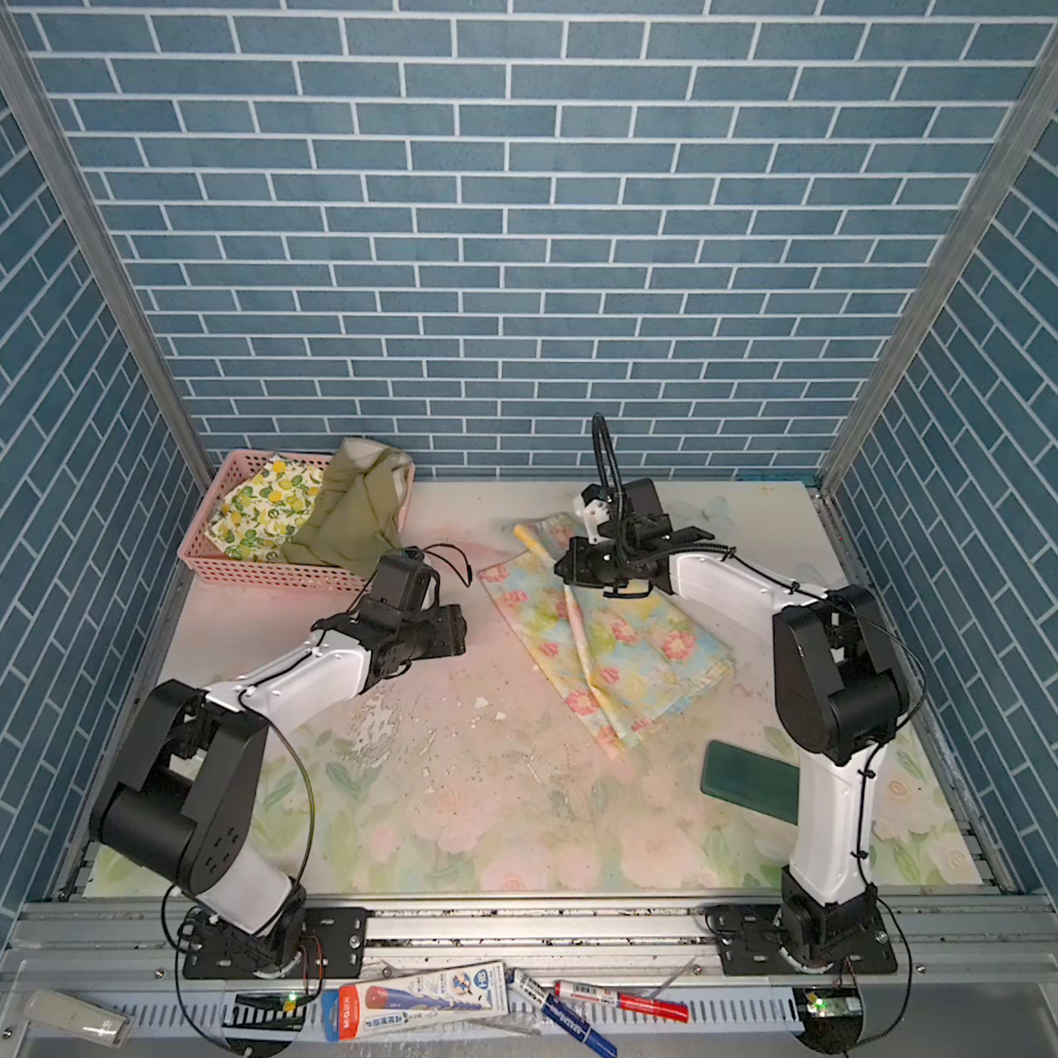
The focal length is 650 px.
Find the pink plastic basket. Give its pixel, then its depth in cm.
(305, 519), 114.7 cm
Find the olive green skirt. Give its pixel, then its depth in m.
(355, 519), 1.075 m
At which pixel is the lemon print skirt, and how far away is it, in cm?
(248, 510), 114.7 cm
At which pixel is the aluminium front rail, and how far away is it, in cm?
(1002, 983), 77.6 cm
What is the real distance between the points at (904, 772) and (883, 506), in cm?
45.1
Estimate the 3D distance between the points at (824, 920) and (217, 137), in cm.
112.6
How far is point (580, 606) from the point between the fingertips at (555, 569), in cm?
7.0
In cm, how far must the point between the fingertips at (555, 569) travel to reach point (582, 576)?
10.6
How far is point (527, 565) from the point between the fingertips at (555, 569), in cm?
11.4
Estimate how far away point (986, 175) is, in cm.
85.0
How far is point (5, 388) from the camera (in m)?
0.754
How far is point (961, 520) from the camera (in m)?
0.925
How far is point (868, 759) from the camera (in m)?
0.577
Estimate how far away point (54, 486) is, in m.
0.835
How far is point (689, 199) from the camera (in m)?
0.883
